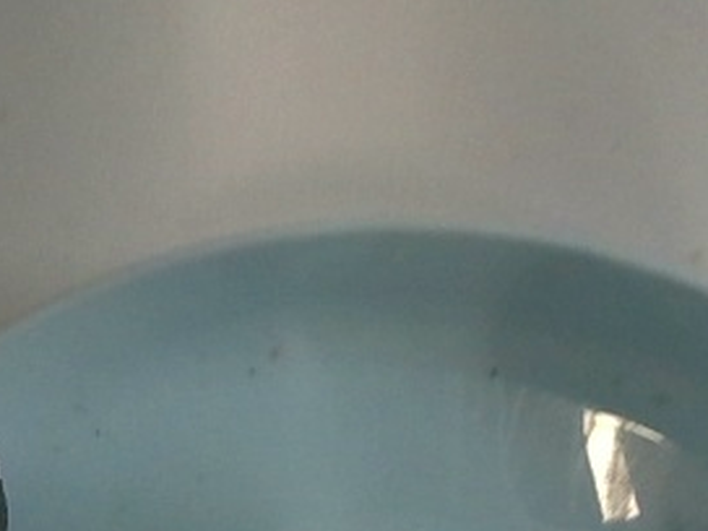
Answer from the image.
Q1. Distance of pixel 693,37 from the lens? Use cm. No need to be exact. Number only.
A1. 16

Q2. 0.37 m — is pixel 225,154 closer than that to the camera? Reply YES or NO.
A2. YES

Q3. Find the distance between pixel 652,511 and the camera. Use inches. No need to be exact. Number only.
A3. 5

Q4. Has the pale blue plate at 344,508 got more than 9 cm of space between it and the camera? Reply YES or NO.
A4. YES

